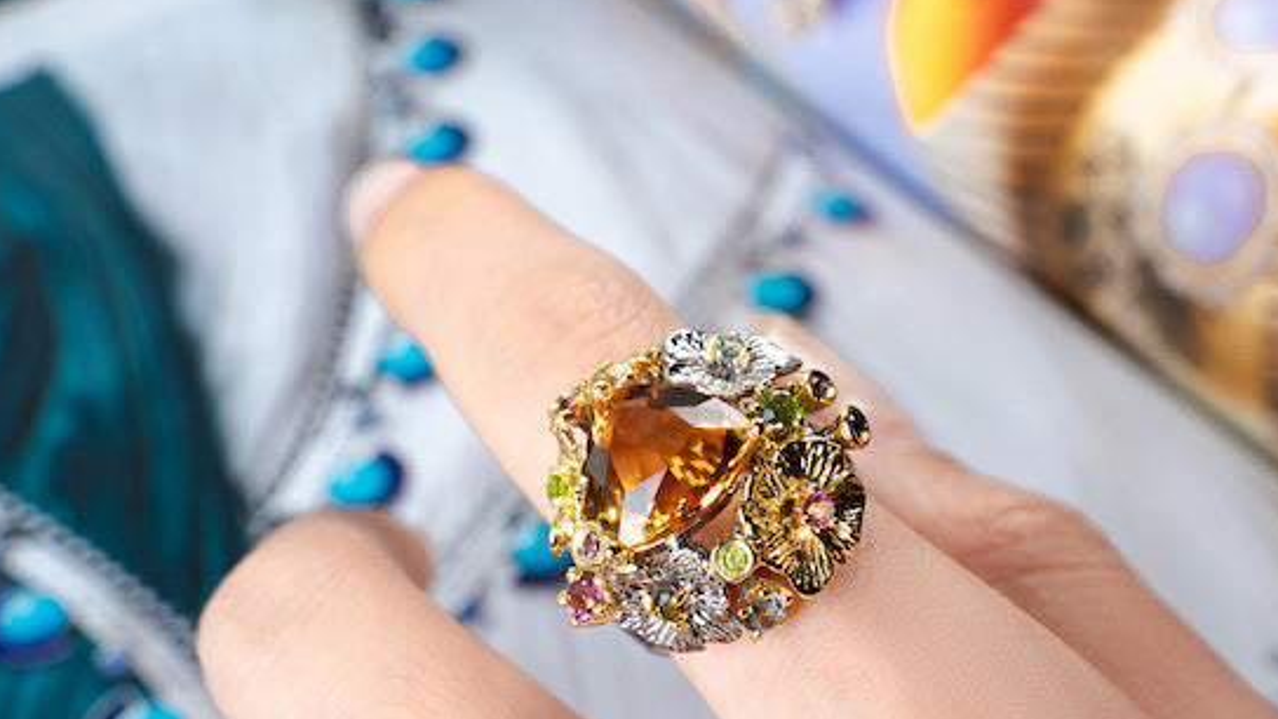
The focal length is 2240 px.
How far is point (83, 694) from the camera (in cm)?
23.4
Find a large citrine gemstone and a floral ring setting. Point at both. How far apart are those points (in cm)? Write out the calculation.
Large citrine gemstone: pixel (663, 461), depth ≈ 16.6 cm
Floral ring setting: pixel (703, 489), depth ≈ 16.6 cm
Gap in the image plane ≈ 0.4 cm
Depth gap = 16.6 - 16.6 = 0.0 cm
Distance = √(gap in the image plane² + depth gap²) = √(0.4² + 0.0²) = 0.4 cm
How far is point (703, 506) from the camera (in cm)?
16.6
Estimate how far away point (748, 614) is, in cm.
16.2
